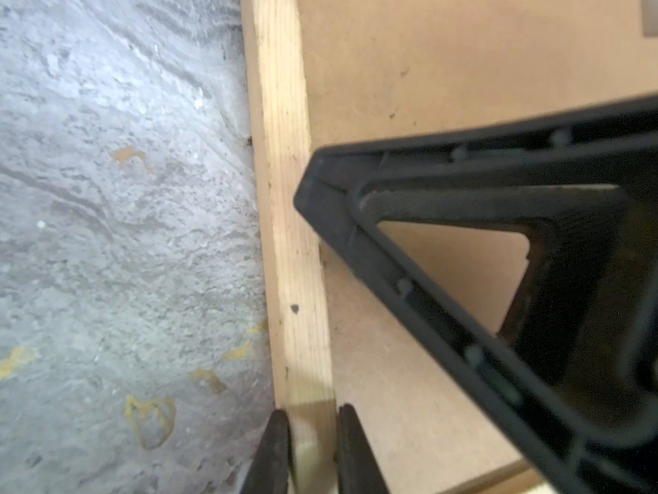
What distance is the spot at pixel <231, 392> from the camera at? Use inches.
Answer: 4.0 inches
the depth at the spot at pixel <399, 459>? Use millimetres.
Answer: 112 millimetres
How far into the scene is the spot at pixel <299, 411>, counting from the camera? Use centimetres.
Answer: 8.7 centimetres
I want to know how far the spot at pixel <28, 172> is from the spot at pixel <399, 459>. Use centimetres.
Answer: 14.4 centimetres
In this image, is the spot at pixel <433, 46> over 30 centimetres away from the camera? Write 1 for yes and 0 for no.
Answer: 0
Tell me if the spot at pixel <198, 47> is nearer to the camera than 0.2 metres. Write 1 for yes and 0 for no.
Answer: 1
